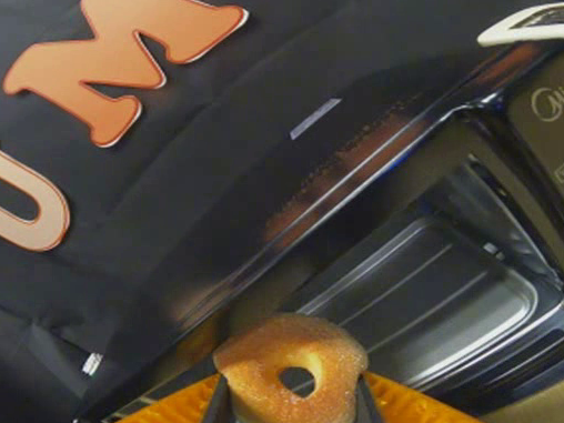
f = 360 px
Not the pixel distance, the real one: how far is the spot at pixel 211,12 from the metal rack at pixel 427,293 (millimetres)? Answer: 495 mm
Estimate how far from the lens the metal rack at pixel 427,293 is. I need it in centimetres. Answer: 22.5 cm
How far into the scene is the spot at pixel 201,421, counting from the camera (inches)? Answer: 3.7 in
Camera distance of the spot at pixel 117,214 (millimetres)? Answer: 600 mm
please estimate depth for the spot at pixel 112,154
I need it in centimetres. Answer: 55.0 cm
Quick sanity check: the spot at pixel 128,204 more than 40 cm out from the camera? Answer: yep
